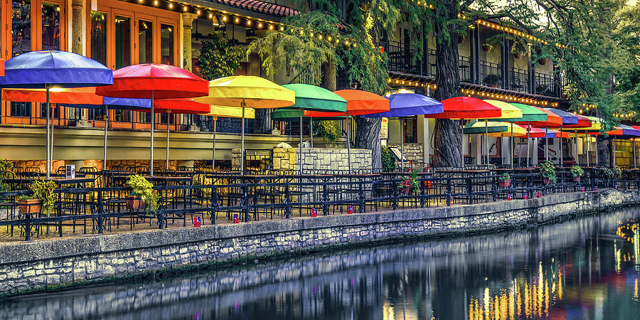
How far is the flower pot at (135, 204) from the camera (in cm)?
1103.9
